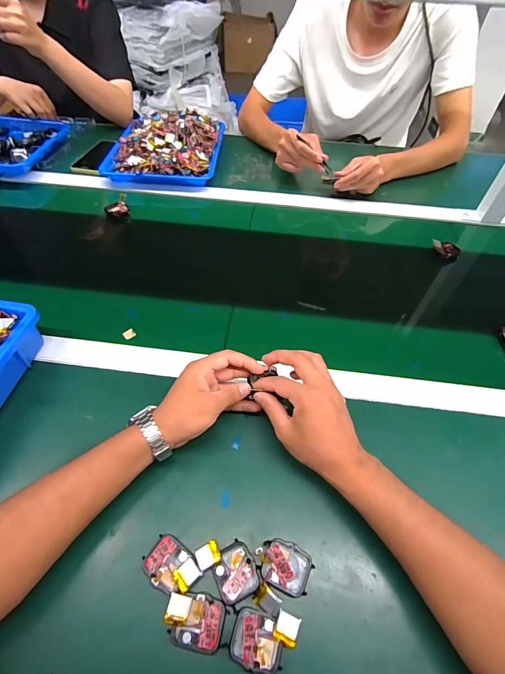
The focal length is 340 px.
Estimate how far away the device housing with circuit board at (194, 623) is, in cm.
28.9
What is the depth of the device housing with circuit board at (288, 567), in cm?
31.8
